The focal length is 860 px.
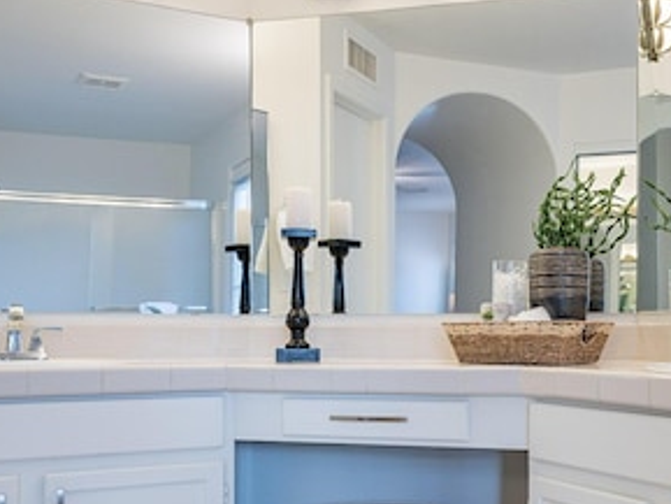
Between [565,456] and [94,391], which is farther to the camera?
[94,391]

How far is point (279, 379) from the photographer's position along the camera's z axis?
205 centimetres

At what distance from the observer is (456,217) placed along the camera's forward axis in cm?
247

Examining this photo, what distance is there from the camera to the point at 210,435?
6.84 feet

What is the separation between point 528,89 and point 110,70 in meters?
1.22

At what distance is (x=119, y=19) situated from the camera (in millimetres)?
2726

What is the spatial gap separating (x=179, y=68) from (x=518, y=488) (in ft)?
5.22

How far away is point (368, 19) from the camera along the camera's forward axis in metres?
2.64

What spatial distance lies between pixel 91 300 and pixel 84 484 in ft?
2.51

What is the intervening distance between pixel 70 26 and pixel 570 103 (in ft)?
4.72

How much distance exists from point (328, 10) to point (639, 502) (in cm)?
178

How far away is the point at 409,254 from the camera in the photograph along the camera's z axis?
8.29ft

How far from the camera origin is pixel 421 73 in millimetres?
2569

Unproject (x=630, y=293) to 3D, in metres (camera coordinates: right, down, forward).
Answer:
(0.80, 0.11, 2.24)

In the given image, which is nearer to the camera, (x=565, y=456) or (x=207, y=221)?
(x=565, y=456)

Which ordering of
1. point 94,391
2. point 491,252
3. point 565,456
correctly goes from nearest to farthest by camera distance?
point 565,456 → point 94,391 → point 491,252

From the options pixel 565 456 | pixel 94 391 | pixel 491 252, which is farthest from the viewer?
pixel 491 252

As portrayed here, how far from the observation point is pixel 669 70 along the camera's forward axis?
7.17 ft

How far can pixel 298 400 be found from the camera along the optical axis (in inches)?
80.6

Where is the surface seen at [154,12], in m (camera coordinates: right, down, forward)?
(-0.51, -0.69, 2.75)

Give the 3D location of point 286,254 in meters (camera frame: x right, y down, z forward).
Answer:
(-0.14, 0.01, 2.64)

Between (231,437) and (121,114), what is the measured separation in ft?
3.56

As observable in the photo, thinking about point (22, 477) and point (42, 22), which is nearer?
point (22, 477)
